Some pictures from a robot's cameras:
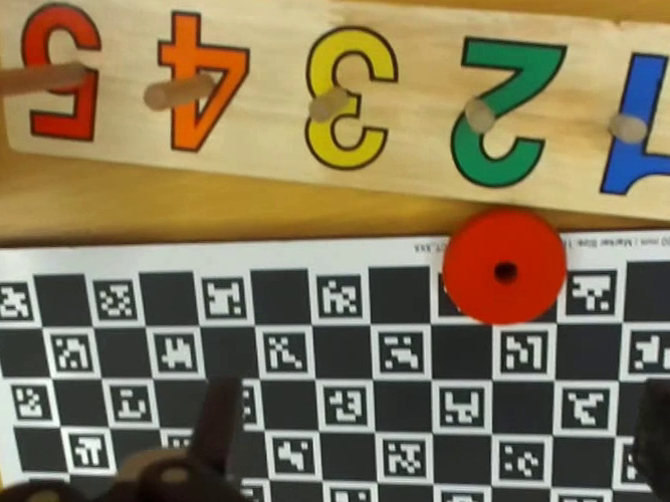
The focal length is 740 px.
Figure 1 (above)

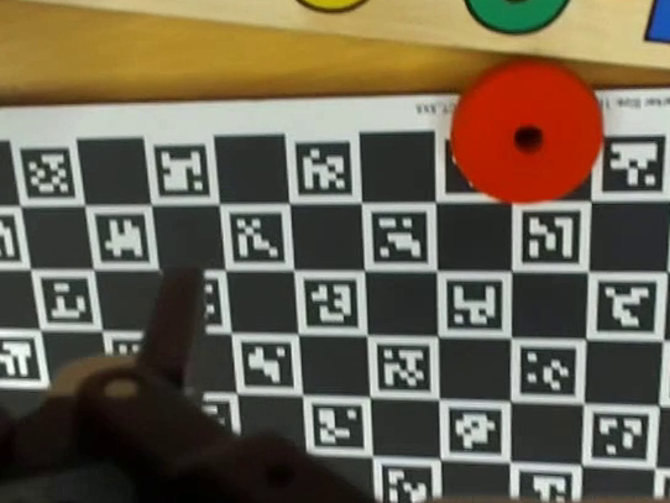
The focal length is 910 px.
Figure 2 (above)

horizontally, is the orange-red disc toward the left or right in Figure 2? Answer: right
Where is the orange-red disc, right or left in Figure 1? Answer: right
